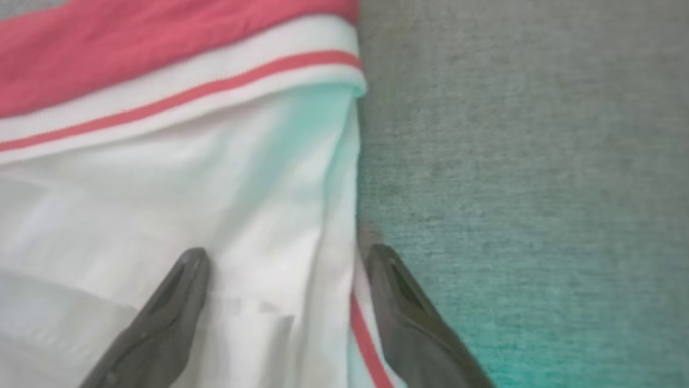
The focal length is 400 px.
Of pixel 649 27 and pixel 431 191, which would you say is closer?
pixel 431 191

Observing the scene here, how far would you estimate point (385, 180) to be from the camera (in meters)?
0.11

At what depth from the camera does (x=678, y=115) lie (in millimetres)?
114

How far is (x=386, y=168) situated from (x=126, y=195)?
0.07 m

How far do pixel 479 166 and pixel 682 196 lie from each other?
0.05m

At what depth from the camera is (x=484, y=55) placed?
4.91 inches

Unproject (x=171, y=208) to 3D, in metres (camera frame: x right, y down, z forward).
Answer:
(-0.047, 0.004, 0.103)

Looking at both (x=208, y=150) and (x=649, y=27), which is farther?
(x=649, y=27)

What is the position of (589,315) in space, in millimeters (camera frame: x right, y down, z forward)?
(53, 27, 94)

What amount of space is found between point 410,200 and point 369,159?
0.02 m

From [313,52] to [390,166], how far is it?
0.04 m

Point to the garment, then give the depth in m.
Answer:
(46,66), 0.116 m

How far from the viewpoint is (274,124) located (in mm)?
104

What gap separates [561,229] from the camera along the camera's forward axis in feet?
0.33

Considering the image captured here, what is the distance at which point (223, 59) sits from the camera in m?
0.11

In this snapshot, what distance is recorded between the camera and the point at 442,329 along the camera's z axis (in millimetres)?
78

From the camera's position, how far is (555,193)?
0.347 feet
